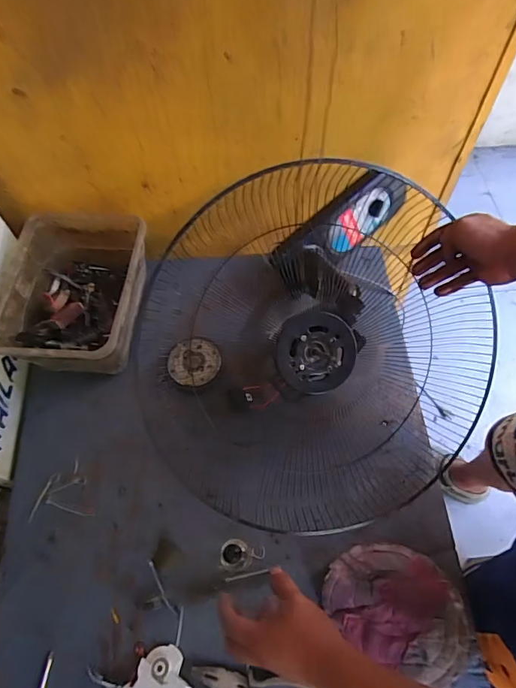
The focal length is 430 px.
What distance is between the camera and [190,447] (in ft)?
2.249

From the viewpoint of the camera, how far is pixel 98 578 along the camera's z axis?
0.599 m

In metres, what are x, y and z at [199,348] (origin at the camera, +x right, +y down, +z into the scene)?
(-0.100, 0.009, 0.741)

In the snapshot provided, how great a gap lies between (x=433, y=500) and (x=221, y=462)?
32.4 cm

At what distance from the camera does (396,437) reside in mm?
663

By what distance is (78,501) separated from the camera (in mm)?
642

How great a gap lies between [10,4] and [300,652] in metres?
0.815

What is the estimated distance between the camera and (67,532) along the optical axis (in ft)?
2.058

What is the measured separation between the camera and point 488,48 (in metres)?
0.713

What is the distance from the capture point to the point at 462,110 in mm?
807

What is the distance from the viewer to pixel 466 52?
71.6 centimetres

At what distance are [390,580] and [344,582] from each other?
0.067 m

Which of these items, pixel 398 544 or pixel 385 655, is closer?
pixel 385 655

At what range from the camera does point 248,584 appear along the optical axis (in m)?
0.574

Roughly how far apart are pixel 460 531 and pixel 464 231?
3.259 ft

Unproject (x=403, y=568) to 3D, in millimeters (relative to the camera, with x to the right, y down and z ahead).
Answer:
(202, 313, 575)

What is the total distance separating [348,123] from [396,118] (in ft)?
0.304

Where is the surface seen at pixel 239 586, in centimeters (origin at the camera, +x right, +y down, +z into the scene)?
(-2.4, 33.4, 57.2)

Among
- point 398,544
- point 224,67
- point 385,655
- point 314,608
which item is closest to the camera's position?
point 314,608

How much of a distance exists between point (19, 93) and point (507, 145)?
80.96 inches

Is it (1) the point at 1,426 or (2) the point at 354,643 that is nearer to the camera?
(2) the point at 354,643

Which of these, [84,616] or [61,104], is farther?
[61,104]

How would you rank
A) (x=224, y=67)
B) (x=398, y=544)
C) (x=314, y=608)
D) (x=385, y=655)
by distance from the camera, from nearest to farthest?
(x=314, y=608)
(x=385, y=655)
(x=398, y=544)
(x=224, y=67)
